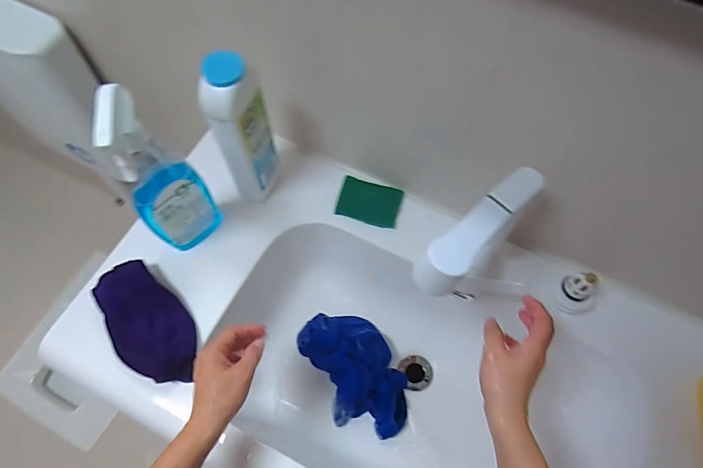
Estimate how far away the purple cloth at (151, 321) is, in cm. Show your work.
Edges: (131, 260), (179, 382)
Real size: about 18.3 cm
Size in the image = sqrt((179 - 131)^2 + (382 - 260)^2) = 131 px
Focal length: about 400 px
Distance from the camera = focal length * real size / size in the image = 400 * 18.3 / 131 = 55.9 cm
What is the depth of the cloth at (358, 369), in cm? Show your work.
Edges: (321, 313), (384, 439)
Real size: about 23.3 cm
Size in the image = sqrt((384 - 321)^2 + (439 - 313)^2) = 141 px
Distance from the camera = focal length * real size / size in the image = 400 * 23.3 / 141 = 66.1 cm
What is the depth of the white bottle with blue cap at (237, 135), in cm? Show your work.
Edges: (208, 53), (271, 190)
Real size: about 20.6 cm
Size in the image = sqrt((271 - 208)^2 + (190 - 53)^2) = 151 px
Distance from the camera = focal length * real size / size in the image = 400 * 20.6 / 151 = 54.6 cm
